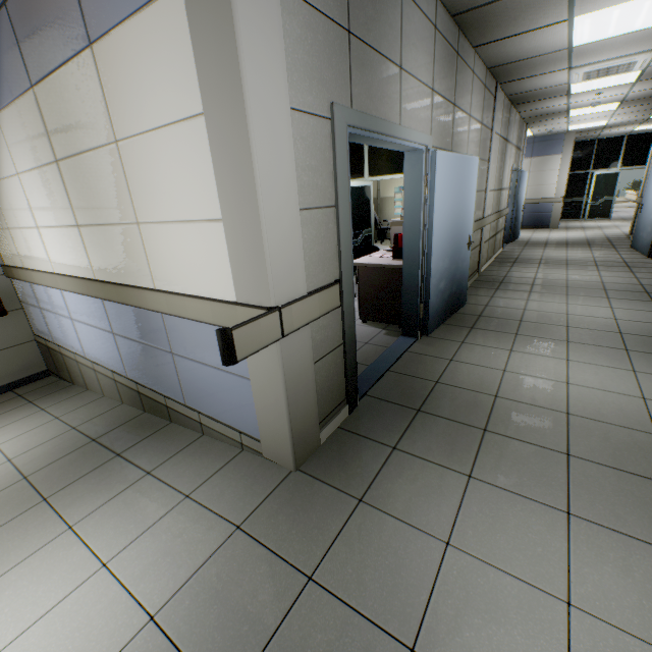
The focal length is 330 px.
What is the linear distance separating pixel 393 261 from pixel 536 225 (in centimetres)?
1198

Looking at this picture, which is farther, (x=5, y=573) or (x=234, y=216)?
(x=5, y=573)

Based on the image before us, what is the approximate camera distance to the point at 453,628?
1.33 meters

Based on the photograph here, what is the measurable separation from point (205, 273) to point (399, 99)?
2123mm

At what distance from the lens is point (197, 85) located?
1.57m

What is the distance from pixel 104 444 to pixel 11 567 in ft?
3.71

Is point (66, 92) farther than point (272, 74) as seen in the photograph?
Yes

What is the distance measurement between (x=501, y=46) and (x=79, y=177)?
16.2 feet

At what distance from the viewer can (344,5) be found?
6.23ft

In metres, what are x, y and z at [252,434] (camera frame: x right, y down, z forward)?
(-0.54, 0.79, 2.37)

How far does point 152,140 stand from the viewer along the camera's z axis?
6.20 ft

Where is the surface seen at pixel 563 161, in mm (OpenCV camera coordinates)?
(8642, -5977, 11844)

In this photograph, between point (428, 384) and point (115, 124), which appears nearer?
point (115, 124)

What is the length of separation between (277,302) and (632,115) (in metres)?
13.1

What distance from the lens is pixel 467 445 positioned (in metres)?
2.28

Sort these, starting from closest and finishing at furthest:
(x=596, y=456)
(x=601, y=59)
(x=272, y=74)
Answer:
1. (x=272, y=74)
2. (x=596, y=456)
3. (x=601, y=59)

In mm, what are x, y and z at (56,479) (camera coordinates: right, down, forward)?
(-2084, 1186, 2521)

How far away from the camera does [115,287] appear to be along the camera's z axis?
2686mm

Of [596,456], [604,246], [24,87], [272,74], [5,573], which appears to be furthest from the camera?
[604,246]

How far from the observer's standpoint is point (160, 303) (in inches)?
92.8

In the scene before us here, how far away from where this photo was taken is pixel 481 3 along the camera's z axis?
3.08 meters

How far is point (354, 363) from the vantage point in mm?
2621

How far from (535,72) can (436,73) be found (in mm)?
3249
